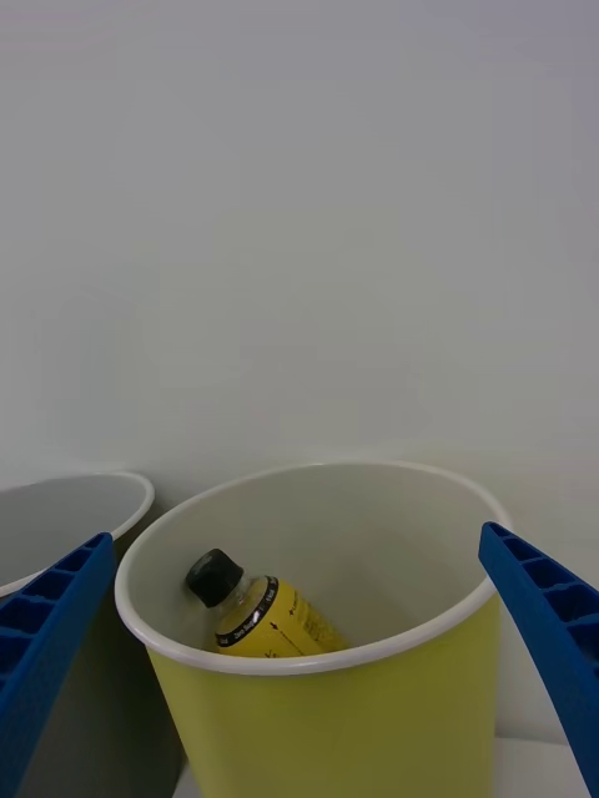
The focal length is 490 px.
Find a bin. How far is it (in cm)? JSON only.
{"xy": [337, 718], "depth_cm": 18.3}
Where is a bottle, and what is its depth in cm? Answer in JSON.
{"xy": [268, 612], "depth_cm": 24.6}
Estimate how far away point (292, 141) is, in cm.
31.5
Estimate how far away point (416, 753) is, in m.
0.198
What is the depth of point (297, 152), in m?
0.316
